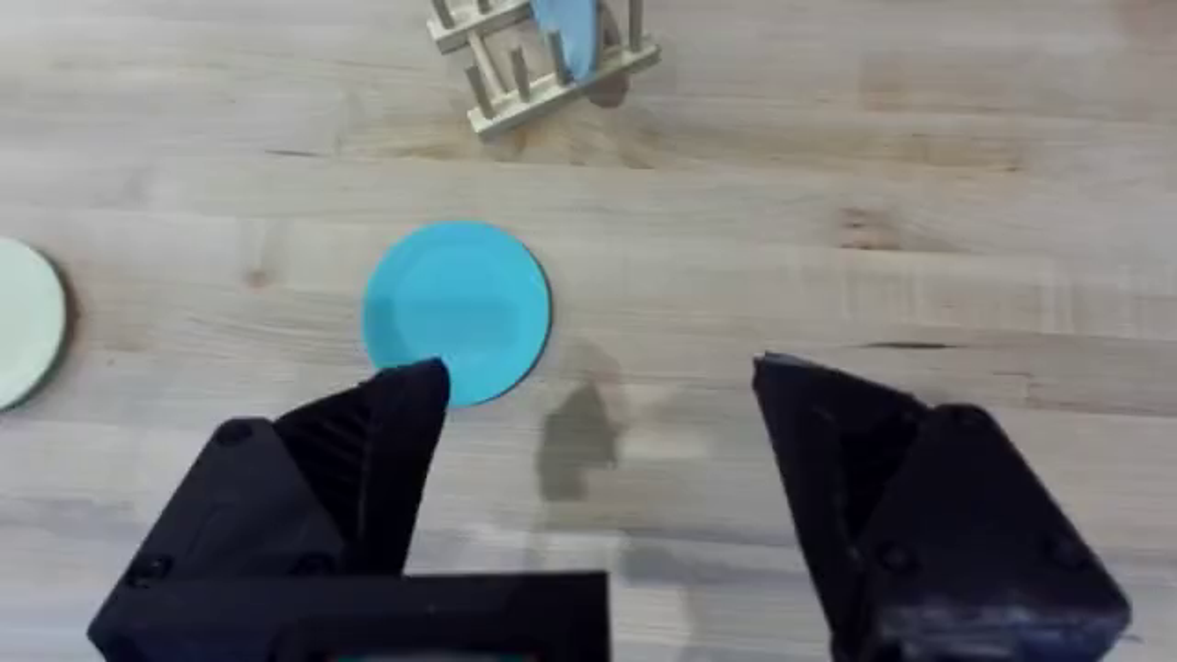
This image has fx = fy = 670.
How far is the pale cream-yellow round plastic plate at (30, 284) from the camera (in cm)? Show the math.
True span ≈ 9.0 cm
Edges: (33, 251), (33, 390)
Span in the image = 390 - 251 = 139 px
Distance from the camera = focal length · true span / span in the image = 670 · 9.0 / 139 = 43.4 cm
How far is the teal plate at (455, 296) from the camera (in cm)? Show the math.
True span ≈ 11.7 cm
Edges: (377, 265), (541, 352)
Span in the image = √((541 - 377)² + (352 - 265)²) = 186 px
Distance from the camera = focal length · true span / span in the image = 670 · 11.7 / 186 = 42.1 cm
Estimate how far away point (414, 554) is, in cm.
39.5
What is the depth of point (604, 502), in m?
0.394
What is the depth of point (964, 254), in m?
0.409
